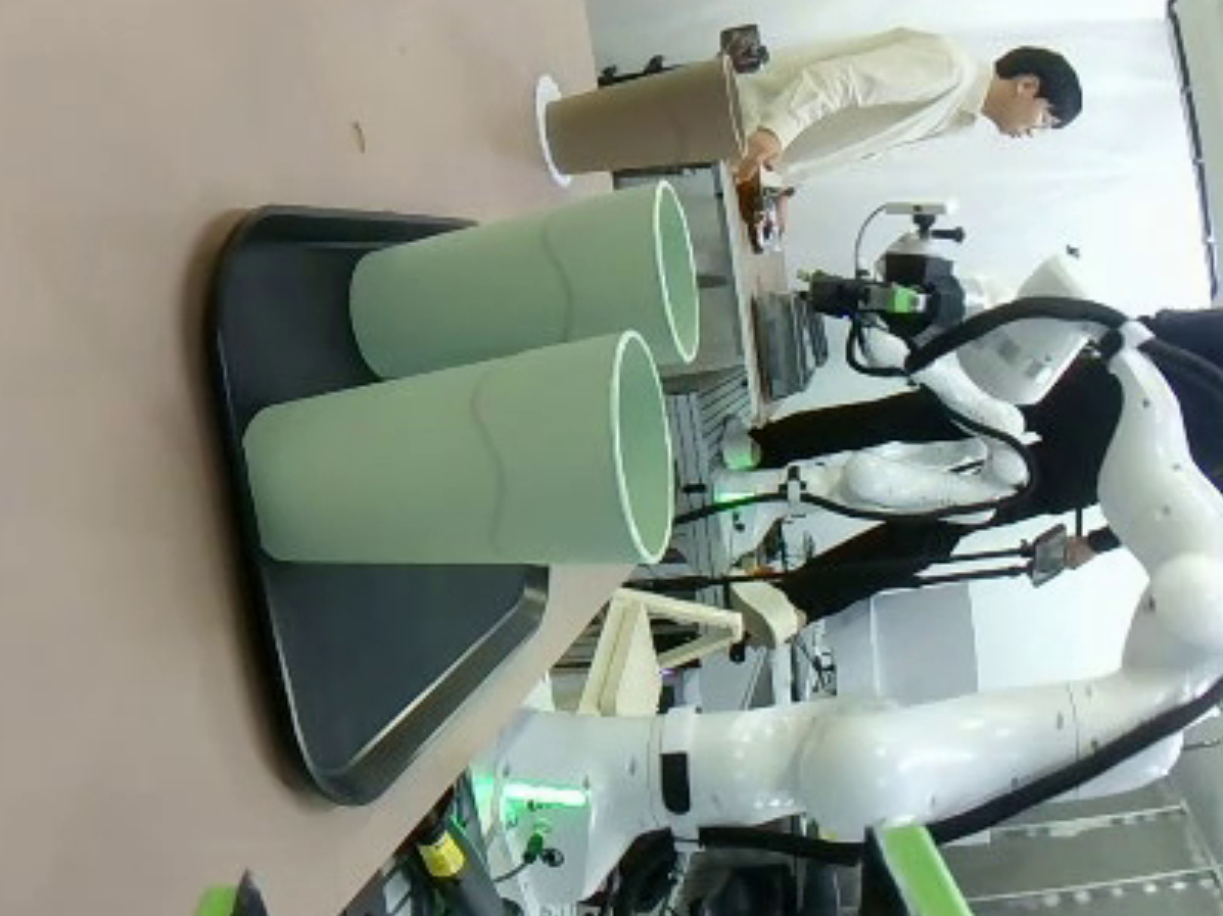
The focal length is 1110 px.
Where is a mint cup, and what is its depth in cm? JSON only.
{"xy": [519, 461], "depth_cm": 36.9}
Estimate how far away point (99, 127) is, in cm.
35.1
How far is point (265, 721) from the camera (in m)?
0.424
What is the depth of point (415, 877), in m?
0.764
